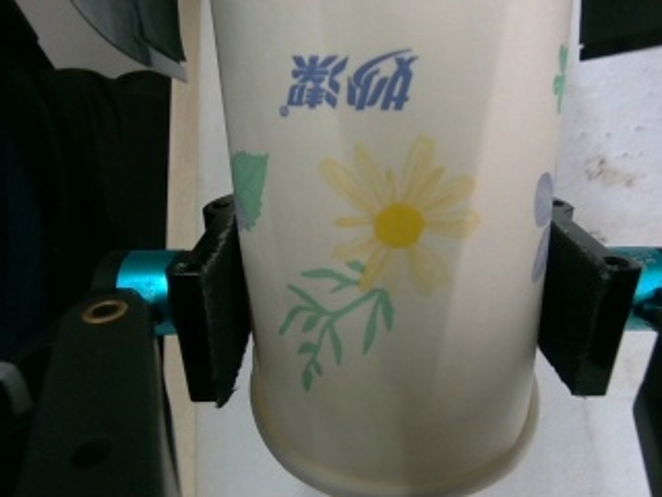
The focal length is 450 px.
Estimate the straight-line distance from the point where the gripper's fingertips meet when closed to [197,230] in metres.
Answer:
0.102

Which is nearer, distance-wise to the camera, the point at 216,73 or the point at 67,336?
the point at 67,336

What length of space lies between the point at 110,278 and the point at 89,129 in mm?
278

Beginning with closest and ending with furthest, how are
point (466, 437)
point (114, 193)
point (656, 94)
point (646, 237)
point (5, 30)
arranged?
point (466, 437), point (646, 237), point (656, 94), point (114, 193), point (5, 30)

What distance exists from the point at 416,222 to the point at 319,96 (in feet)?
0.077

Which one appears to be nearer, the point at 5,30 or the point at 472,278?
the point at 472,278

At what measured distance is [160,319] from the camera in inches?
3.22

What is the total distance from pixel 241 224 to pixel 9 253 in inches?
8.52

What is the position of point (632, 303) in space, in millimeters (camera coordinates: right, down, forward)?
(52, 10, 76)

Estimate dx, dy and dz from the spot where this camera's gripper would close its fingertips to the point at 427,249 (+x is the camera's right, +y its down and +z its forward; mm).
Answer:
(2, -8, -43)

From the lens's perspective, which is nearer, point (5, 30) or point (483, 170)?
point (483, 170)

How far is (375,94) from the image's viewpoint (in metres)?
0.062

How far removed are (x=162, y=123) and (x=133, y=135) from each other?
0.071 feet

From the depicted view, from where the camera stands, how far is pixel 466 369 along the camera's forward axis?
77mm

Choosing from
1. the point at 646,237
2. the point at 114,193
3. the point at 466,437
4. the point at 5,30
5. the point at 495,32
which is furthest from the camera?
the point at 5,30

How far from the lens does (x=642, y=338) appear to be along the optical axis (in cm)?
16.9

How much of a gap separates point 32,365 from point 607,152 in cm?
21.6

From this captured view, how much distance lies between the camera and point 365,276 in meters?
0.071

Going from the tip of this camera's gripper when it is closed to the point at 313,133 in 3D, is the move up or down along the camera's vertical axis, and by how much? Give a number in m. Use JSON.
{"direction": "up", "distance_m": 0.025}

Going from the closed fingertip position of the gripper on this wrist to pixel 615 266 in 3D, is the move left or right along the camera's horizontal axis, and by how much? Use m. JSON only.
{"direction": "right", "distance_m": 0.037}

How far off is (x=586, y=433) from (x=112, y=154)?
1.041 ft

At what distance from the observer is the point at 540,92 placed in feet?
0.222

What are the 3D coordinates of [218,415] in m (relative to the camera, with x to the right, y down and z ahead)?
(-0.041, 0.061, 0.164)

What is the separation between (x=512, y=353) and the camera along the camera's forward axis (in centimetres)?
8.1

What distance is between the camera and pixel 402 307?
72 millimetres

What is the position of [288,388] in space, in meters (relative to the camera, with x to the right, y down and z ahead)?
(-0.008, 0.026, 0.084)

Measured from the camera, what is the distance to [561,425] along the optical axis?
160 mm
